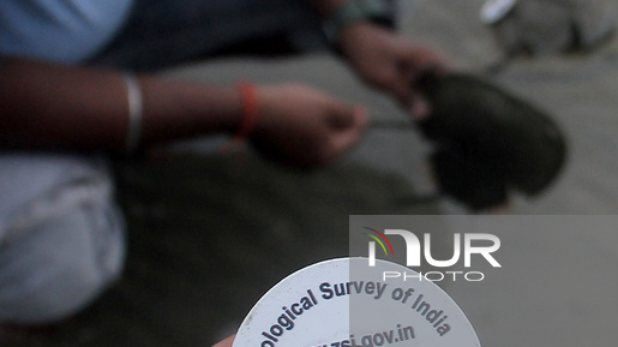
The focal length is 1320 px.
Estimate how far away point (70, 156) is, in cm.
105.4
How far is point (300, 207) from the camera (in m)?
1.209
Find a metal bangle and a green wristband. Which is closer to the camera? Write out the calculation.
Metal bangle: at (133, 113), depth ~ 105.3 cm
Green wristband: at (357, 15), depth ~ 117.9 cm
Compare the depths: 105.3 < 117.9
Answer: metal bangle
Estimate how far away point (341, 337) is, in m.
0.720
